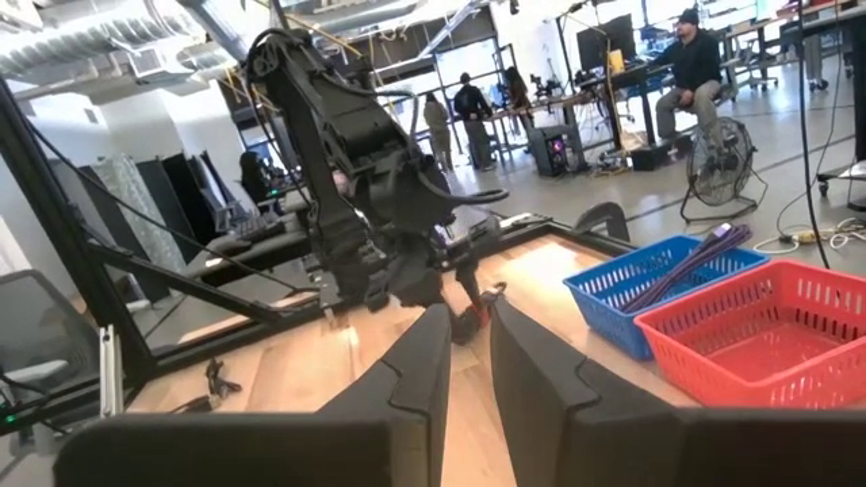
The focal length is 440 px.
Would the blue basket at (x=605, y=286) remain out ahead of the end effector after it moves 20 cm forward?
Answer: Yes.
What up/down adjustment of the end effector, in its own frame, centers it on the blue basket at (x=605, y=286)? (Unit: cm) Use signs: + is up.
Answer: -15.0
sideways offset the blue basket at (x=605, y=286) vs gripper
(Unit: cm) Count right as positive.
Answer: 17.9
